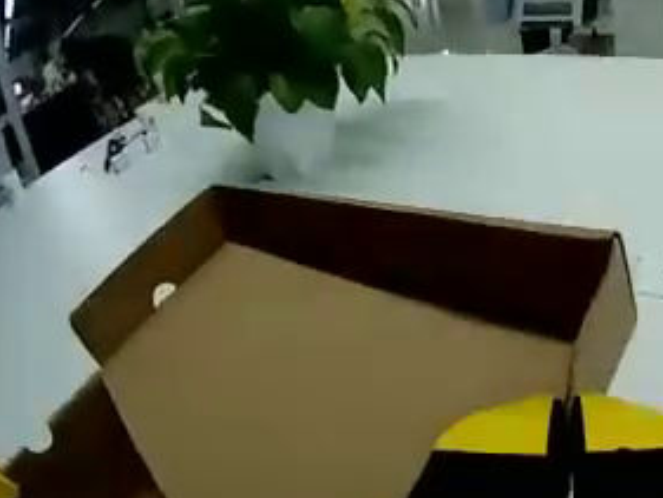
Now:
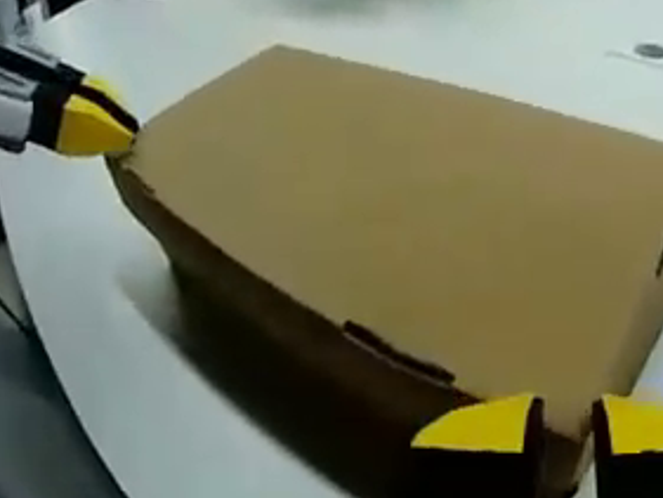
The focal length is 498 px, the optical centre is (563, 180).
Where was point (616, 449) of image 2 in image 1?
on the gripper
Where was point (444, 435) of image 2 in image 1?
on the gripper
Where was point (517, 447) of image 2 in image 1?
on the gripper
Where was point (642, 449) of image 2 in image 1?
on the gripper
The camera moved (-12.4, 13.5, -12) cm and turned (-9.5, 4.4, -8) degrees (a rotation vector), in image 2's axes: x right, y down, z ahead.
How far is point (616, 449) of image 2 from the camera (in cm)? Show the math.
Match in image 1: it moves with the camera, so can't triangulate
Estimated depth ~ 8.6 cm
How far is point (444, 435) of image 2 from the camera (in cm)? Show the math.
Match in image 1: it moves with the camera, so can't triangulate
Estimated depth ~ 8.9 cm
